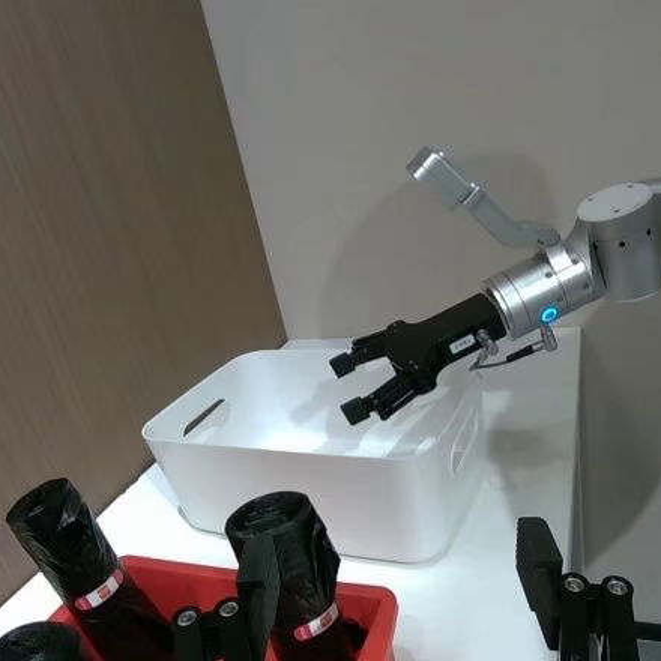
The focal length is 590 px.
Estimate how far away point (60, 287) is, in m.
0.614
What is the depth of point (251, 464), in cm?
49.9
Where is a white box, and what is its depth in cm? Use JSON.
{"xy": [391, 484], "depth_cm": 45.8}
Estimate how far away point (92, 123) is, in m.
0.655
